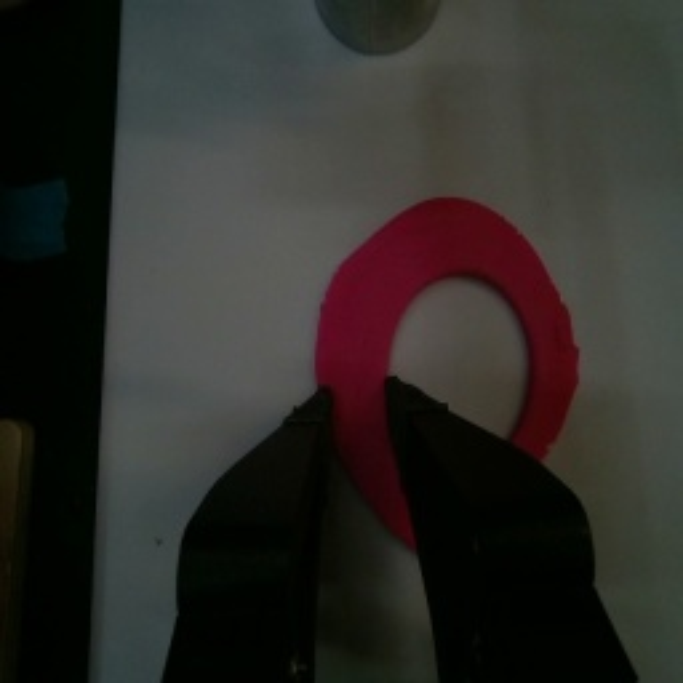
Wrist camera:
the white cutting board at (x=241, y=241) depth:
15.6 cm
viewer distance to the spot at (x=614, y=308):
15.6 cm
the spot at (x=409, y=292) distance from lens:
14.9 cm
